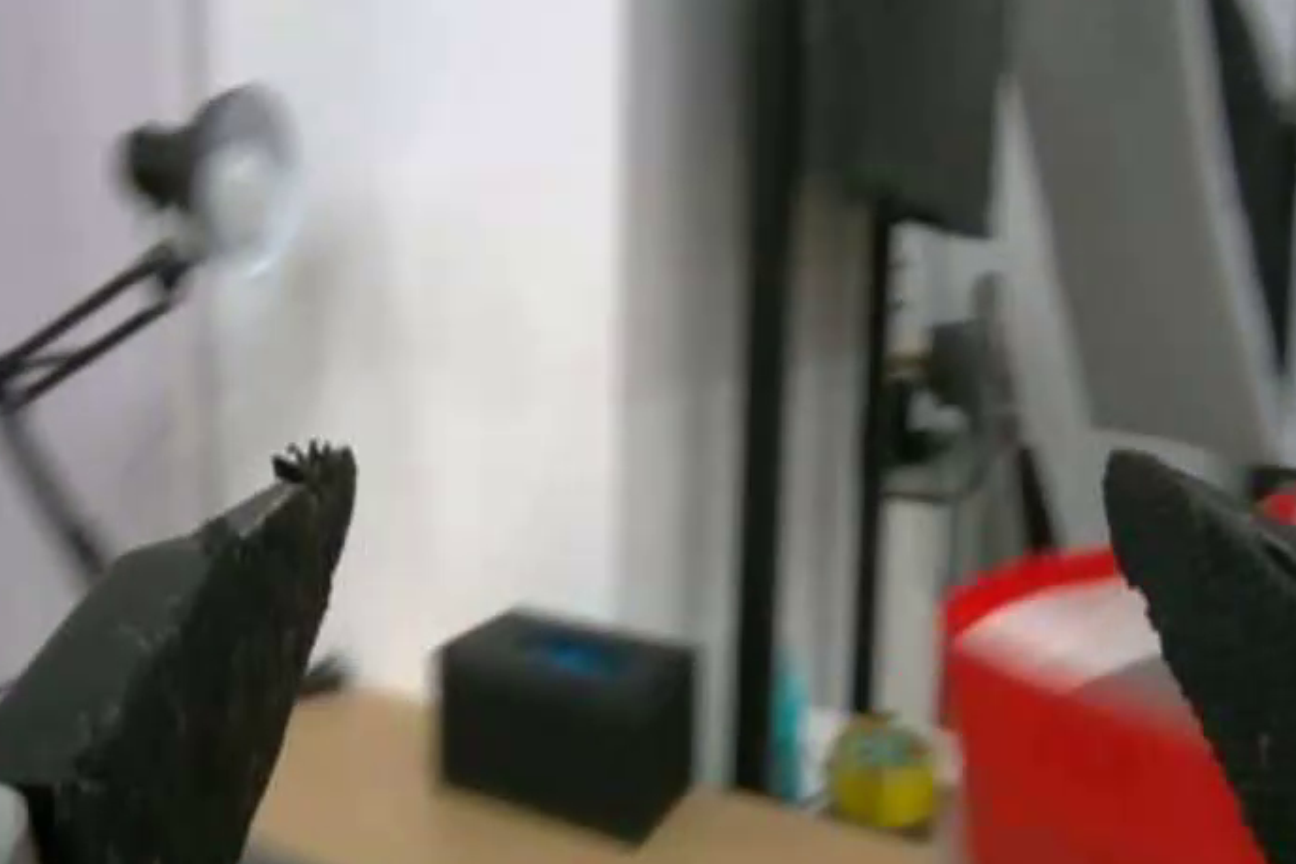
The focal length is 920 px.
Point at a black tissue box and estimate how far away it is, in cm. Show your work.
Pixel: (564, 712)
Opposite edges: (440, 692), (692, 752)
Apparent span = √((692 - 440)² + (752 - 692)²) = 259 px
Real span ≈ 21.8 cm
Depth = focal length × real span / apparent span = 920 × 21.8 / 259 = 77.4 cm
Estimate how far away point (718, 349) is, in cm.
99.6
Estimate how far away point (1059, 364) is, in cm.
271.7
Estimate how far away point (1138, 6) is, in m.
1.442
